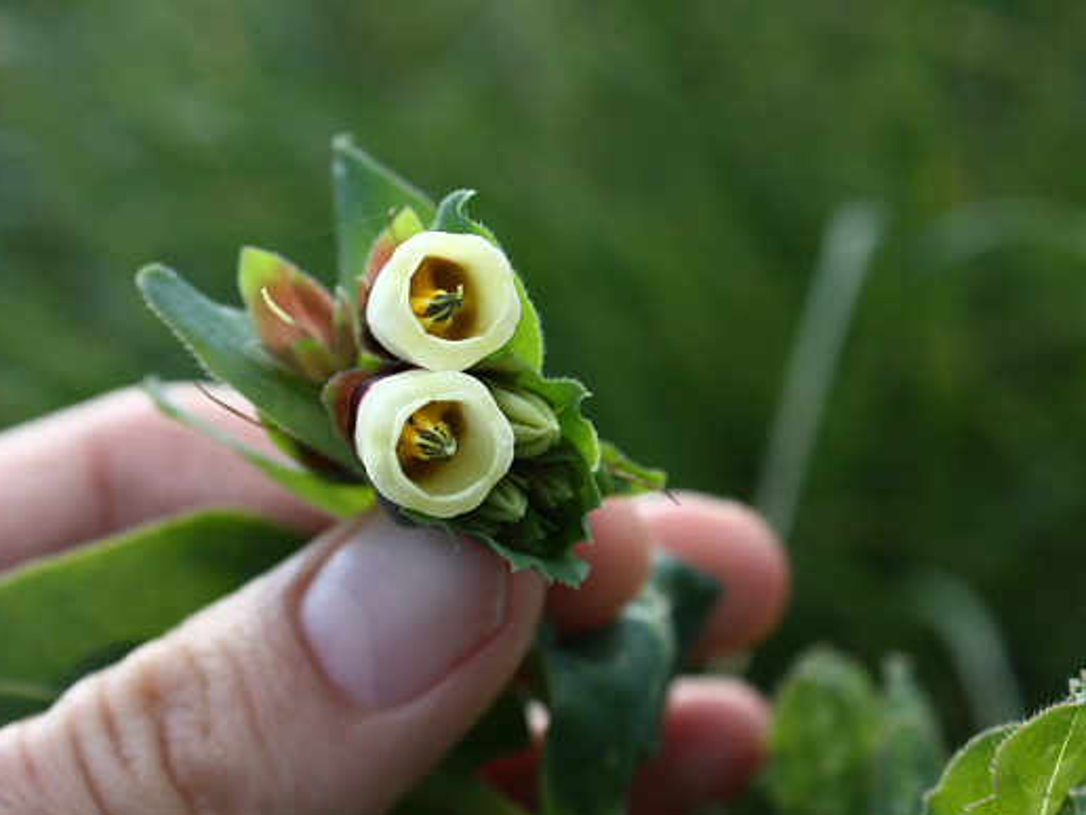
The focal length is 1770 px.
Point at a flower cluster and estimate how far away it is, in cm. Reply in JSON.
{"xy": [415, 386], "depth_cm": 10.0}
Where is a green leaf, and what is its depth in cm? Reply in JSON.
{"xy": [57, 622], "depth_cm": 13.5}
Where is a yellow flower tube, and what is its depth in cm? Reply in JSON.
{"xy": [445, 302], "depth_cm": 10.1}
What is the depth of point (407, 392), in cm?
10.0
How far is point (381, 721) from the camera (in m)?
0.125
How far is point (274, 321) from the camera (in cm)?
11.4
